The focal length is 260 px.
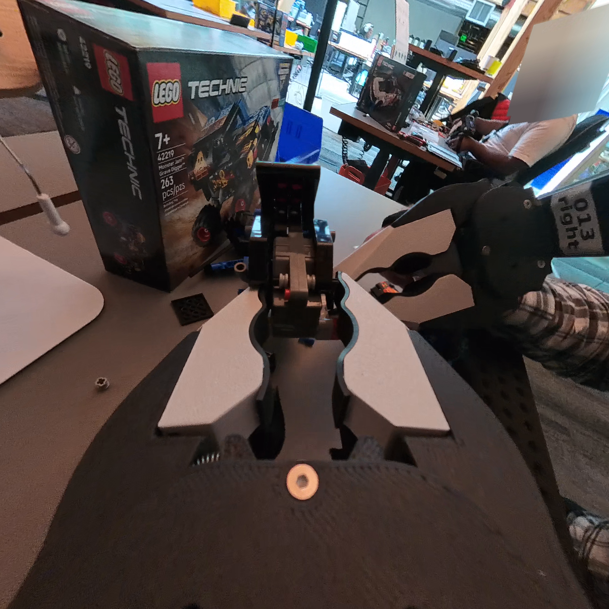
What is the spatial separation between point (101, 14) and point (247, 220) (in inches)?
6.86

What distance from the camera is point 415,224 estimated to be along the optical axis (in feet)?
0.53

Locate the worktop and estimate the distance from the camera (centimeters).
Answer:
[98, 349], 21.2 centimeters

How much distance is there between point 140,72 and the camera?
141mm

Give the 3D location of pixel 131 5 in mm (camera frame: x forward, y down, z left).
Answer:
(1604, -1876, 1086)

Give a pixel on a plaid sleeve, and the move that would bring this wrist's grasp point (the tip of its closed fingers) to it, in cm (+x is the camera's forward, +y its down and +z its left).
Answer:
[560,329], offset (11.8, 4.2, -27.0)

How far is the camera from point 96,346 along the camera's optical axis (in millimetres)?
213

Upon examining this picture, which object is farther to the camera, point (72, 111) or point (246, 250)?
point (246, 250)

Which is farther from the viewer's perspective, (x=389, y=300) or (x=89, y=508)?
(x=389, y=300)

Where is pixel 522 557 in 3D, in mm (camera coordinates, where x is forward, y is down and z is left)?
(43, 43, -37)

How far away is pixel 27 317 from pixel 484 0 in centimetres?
703.5

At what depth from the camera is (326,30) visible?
112.2 centimetres

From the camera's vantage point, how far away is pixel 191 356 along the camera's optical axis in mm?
82

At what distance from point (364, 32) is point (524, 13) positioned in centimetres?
234.4

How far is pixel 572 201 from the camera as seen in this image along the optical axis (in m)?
0.15

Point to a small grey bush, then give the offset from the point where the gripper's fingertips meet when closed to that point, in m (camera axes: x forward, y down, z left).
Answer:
[101,383], offset (0.043, 0.076, 0.155)

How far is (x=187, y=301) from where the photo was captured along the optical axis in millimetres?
264

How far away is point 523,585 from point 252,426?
0.06 meters

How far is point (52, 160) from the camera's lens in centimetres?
35.4

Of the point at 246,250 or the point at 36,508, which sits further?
the point at 246,250
